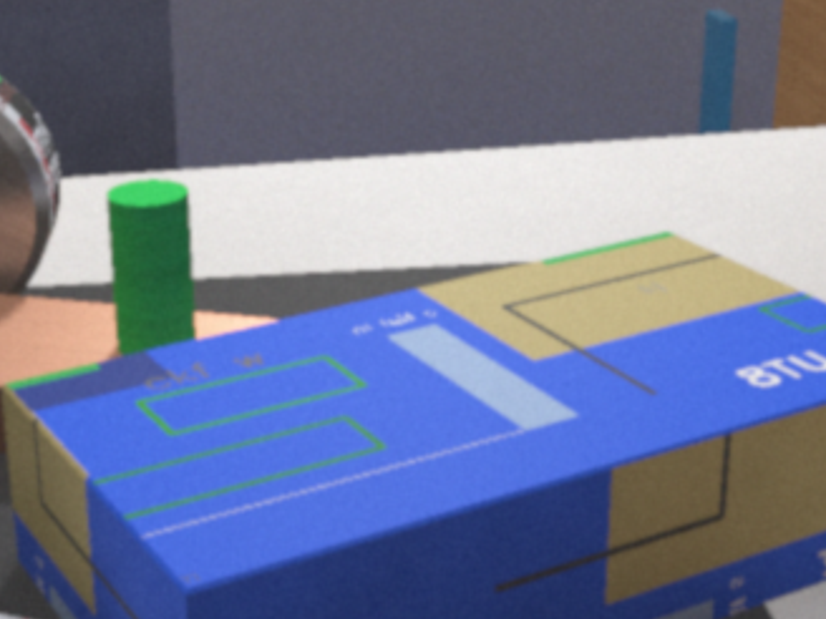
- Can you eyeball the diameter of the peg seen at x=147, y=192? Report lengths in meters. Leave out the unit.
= 0.02
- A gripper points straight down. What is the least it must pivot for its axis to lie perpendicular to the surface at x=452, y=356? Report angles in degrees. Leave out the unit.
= 0
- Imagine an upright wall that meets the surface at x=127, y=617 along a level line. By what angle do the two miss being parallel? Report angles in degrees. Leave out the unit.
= 0
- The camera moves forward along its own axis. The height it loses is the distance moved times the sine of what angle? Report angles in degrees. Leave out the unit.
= 23
